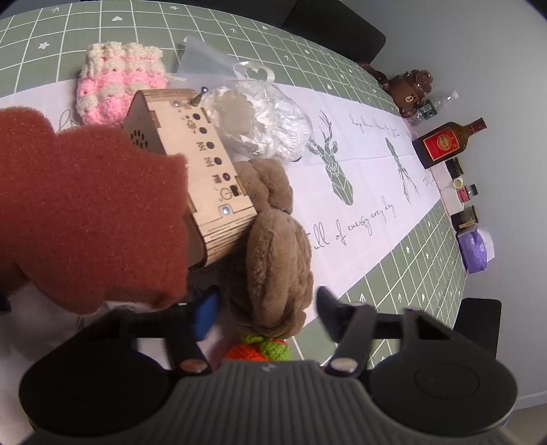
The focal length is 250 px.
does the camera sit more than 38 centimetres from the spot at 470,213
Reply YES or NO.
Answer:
YES.
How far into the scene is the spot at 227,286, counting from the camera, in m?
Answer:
I'd estimate 0.159 metres.
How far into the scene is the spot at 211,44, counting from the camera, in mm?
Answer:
276 millimetres.
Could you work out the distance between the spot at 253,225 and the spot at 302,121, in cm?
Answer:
Best guess: 15.1 centimetres.
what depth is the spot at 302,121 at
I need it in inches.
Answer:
9.4 inches, roughly.
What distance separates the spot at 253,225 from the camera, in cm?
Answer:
About 13.8 centimetres from the camera.
